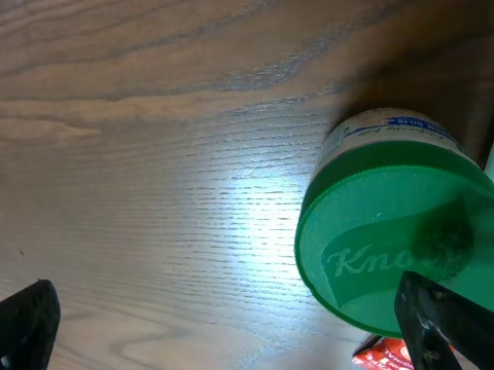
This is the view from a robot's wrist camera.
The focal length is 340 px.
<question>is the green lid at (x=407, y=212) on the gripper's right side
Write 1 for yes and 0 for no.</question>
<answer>1</answer>
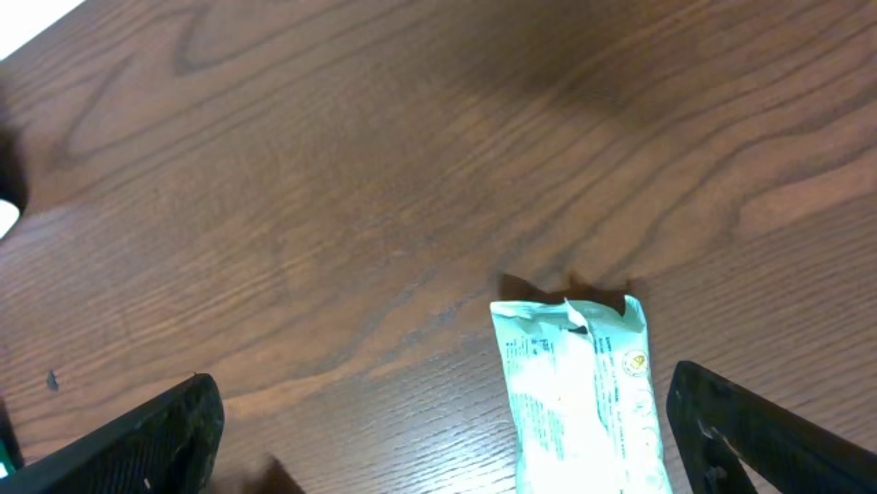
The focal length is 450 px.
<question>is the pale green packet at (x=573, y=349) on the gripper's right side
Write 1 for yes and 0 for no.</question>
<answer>1</answer>
